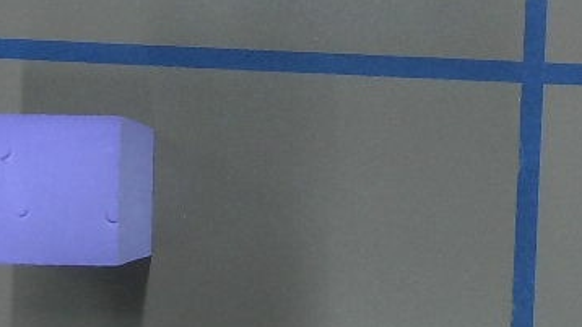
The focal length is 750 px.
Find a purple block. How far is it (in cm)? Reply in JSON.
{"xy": [60, 194], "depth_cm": 30.2}
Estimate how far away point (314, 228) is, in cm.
35.6
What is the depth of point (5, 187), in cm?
30.3
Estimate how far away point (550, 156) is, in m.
0.35
